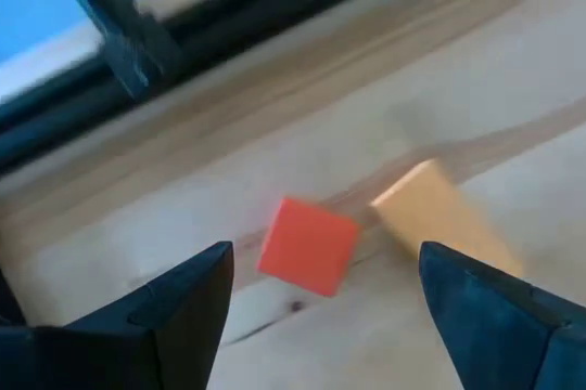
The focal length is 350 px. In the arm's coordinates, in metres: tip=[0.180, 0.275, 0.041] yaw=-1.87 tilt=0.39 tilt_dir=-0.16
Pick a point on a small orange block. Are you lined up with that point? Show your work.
Small orange block: pixel (311, 236)
Where the gripper would land: (328, 247)
Gap right in the image ≈ -0.007 m
Gap up in the image ≈ 0.004 m
Image right, in the arm's axes = (cos(yaw), sin(yaw)) = (cos(-1.87), sin(-1.87)) = (-0.295, -0.956)
Image up, in the arm's axes = (-sin(yaw), cos(yaw)) = (0.956, -0.295)
Move = gap right · image right + gap up · image up = -0.007 · (-0.295, -0.956) + 0.004 · (0.956, -0.295) = (0.006, 0.006) m
Goal = tip + move = (0.180, 0.275) + (0.006, 0.006) = (0.186, 0.281) m
Length of the move = √(0.006² + 0.006²) = 0.008 m
Lined up (within 0.02 m)? 0.008 < 0.02, so yes
